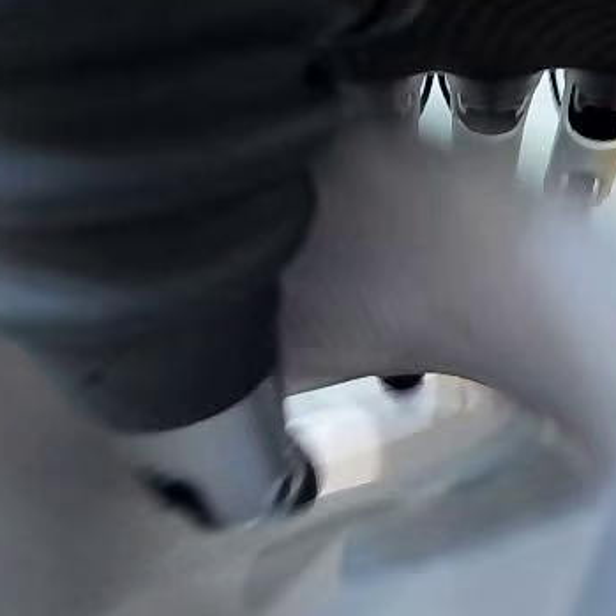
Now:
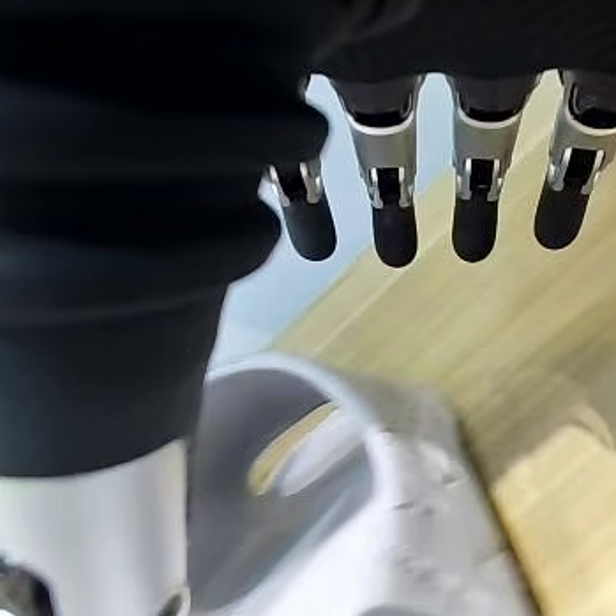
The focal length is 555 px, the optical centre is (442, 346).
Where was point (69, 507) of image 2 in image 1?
on the gripper
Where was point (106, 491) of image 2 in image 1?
on the gripper
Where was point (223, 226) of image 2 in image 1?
on the gripper
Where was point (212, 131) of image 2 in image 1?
on the gripper
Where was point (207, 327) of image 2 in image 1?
on the gripper
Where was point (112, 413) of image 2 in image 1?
on the gripper
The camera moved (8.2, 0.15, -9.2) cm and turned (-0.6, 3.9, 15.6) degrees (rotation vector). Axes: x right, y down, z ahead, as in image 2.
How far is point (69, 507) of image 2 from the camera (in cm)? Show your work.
Same point in image 1: it moves with the camera, so can't triangulate
Estimated depth ≈ 7.2 cm
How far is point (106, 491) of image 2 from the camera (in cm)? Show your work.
Same point in image 1: it moves with the camera, so can't triangulate
Estimated depth ≈ 7.3 cm
